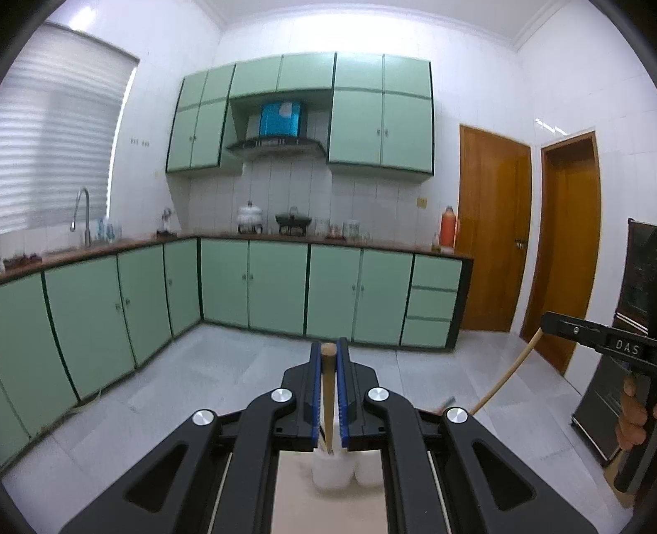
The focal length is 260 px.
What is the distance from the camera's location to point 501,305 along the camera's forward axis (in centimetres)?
217.5

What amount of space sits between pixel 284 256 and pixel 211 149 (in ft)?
3.776

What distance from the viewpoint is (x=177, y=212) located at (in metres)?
2.212

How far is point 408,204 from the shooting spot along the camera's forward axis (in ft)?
7.024

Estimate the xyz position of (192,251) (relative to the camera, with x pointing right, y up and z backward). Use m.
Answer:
(-1.080, 0.131, -1.823)

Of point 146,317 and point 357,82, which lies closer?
point 146,317

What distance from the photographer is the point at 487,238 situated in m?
2.089

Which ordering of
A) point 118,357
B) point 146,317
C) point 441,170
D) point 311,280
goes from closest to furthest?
point 118,357, point 146,317, point 311,280, point 441,170

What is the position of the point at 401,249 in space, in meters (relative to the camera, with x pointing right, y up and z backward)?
(0.496, 0.120, -1.693)

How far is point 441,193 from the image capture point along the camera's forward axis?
2.081 meters

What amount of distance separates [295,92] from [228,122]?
63.5cm

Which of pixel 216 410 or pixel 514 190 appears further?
pixel 514 190

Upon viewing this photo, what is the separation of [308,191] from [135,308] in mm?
1702

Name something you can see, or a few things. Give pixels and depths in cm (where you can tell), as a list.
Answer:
- dark cabinet [631, 329]
- white holder cup [333, 471]: 29.3 cm
- wooden chopstick [328, 396]

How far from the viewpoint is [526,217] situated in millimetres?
1976

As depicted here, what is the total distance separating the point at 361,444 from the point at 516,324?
9.674 ft

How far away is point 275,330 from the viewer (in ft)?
6.341

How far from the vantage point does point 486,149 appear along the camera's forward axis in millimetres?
1925
